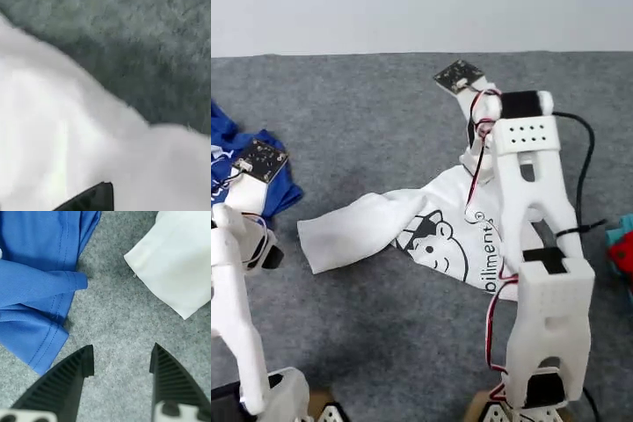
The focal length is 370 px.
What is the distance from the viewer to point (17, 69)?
0.579 ft

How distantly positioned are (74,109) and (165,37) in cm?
5.5

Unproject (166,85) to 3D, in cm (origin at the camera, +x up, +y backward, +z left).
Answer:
(1.0, -17.7, -2.9)

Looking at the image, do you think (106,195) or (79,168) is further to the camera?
(79,168)

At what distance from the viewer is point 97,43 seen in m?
0.17

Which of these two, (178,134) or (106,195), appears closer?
(106,195)

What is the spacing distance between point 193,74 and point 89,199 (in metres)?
0.09

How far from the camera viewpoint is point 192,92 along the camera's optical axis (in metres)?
0.18

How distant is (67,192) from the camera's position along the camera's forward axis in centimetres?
18.6

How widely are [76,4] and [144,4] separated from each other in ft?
0.10

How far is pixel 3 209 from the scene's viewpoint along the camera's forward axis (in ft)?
0.62

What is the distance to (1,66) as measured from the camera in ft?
0.58

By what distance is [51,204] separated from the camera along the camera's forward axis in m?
0.19

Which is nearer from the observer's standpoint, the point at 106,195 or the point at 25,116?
the point at 106,195

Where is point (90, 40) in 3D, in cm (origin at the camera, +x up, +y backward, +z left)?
(3.0, -17.5, 0.7)

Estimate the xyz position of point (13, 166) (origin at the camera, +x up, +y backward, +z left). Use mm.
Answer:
(-30, -184, 45)

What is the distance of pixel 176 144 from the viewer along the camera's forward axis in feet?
0.60

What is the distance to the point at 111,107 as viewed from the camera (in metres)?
0.18

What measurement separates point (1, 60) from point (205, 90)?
96mm
